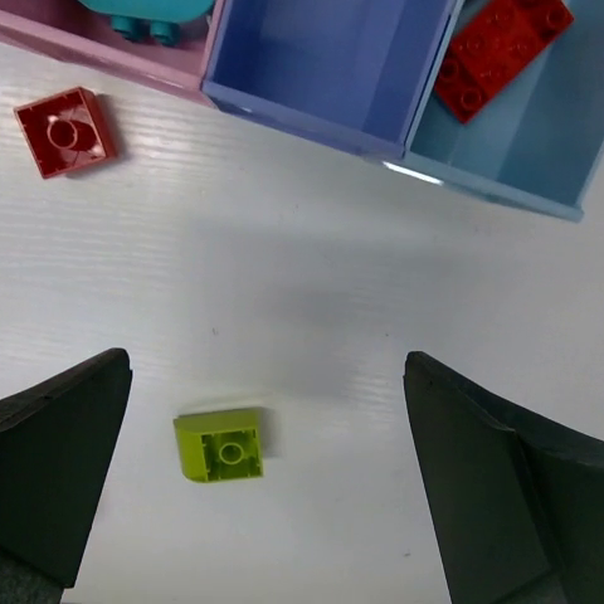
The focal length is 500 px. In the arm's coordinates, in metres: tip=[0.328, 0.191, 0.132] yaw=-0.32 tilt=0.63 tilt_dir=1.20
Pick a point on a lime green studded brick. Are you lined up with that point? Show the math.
Lime green studded brick: at (218, 443)
Where the gripper would land, going straight down: (267, 282)
Error right in the image ≈ -0.028 m
Error up in the image ≈ -0.085 m
Image right, in the arm's axes = (cos(yaw), sin(yaw)) = (cos(-0.32), sin(-0.32)) = (0.949, -0.315)
Image up, in the arm's axes = (-sin(yaw), cos(yaw)) = (0.315, 0.949)
Move = error right × image right + error up × image up = -0.028 × (0.949, -0.315) + (-0.085) × (0.315, 0.949) = (-0.053, -0.072) m
Goal = tip + move = (0.328, 0.191) + (-0.053, -0.072) = (0.275, 0.119) m
Distance to move = √((-0.053)² + (-0.072)²) = 0.089 m
Lined up (within 0.02 m)? 0.089 ≥ 0.02, so no
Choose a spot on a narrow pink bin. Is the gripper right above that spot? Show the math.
Narrow pink bin: at (62, 38)
Where the gripper would land, going straight down: (267, 282)
Error right in the image ≈ -0.065 m
Error up in the image ≈ 0.098 m
Image right, in the arm's axes = (cos(yaw), sin(yaw)) = (cos(-0.32), sin(-0.32)) = (0.949, -0.315)
Image up, in the arm's axes = (-sin(yaw), cos(yaw)) = (0.315, 0.949)
Move = error right × image right + error up × image up = -0.065 × (0.949, -0.315) + 0.098 × (0.315, 0.949) = (-0.031, 0.113) m
Goal = tip + move = (0.328, 0.191) + (-0.031, 0.113) = (0.297, 0.304) m
Distance to move = √((-0.031)² + 0.113²) = 0.117 m
Lined up (within 0.02 m)? 0.117 ≥ 0.02, so no
